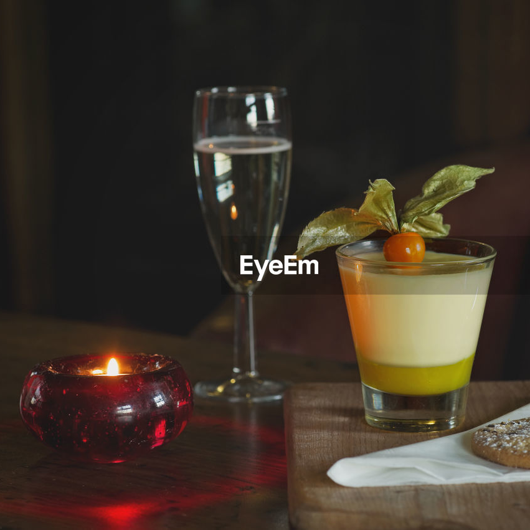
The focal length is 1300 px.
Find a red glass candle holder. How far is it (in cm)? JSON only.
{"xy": [107, 404], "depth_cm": 65.6}
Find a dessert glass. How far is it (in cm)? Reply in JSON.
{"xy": [415, 329], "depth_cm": 68.7}
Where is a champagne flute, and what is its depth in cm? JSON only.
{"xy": [241, 208], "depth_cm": 80.7}
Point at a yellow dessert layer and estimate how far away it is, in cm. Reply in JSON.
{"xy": [415, 377], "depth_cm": 69.3}
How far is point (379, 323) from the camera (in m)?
0.691
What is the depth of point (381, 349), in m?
0.695
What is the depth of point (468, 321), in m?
0.696
